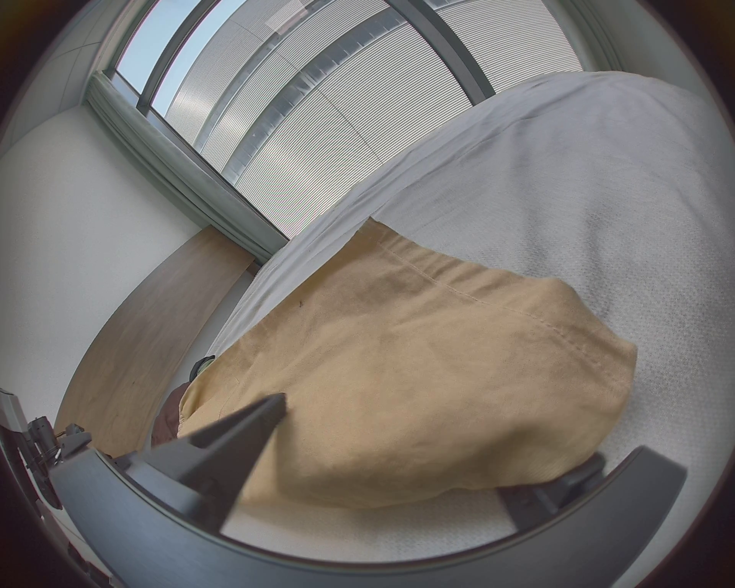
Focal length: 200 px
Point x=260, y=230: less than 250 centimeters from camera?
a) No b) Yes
b) Yes

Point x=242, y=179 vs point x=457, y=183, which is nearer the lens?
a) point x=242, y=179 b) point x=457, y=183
b) point x=457, y=183

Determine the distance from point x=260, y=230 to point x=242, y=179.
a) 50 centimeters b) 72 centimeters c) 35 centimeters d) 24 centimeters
c) 35 centimeters

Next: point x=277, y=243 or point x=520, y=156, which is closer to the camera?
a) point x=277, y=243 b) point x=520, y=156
b) point x=520, y=156

